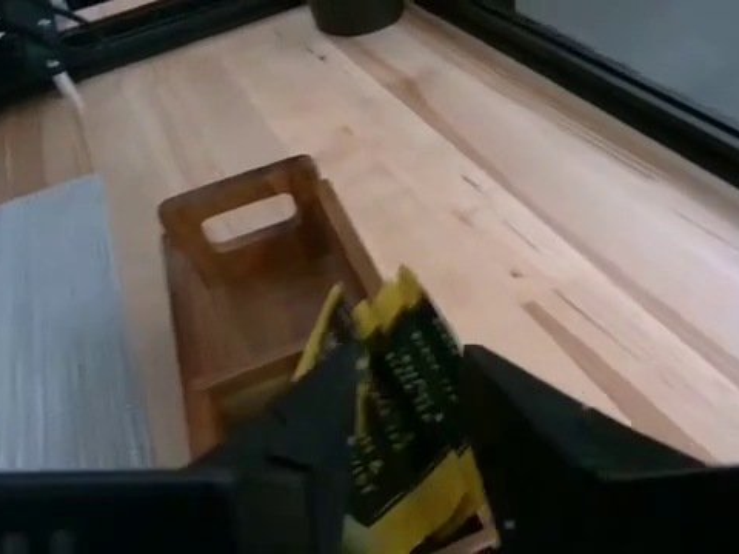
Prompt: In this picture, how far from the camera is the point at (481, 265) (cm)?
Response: 24.8 cm

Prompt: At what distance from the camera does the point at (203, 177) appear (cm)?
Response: 32.3 cm

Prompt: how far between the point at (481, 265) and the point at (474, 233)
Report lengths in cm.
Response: 2.3 cm

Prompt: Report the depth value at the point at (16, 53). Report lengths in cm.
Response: 41.5 cm

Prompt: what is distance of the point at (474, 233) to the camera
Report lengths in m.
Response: 0.263 m

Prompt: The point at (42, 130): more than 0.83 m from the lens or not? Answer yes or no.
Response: no

